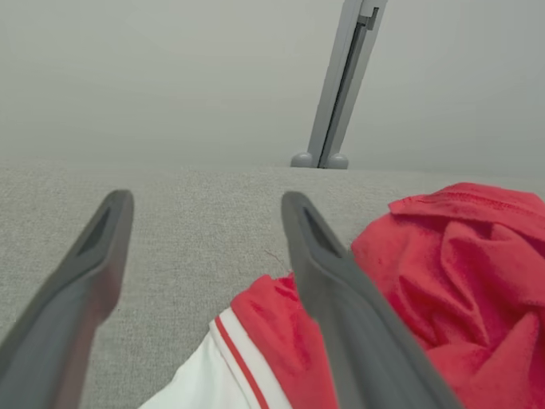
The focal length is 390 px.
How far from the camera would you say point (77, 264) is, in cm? Roughly 7.4 cm.
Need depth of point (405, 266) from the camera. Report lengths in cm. I'd estimate 24.2 cm.
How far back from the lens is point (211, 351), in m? It's 0.217 m away.
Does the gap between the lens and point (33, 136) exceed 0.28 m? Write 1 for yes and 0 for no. 1
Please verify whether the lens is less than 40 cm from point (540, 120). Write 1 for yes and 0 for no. 0
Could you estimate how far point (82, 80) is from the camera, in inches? 23.5 in.
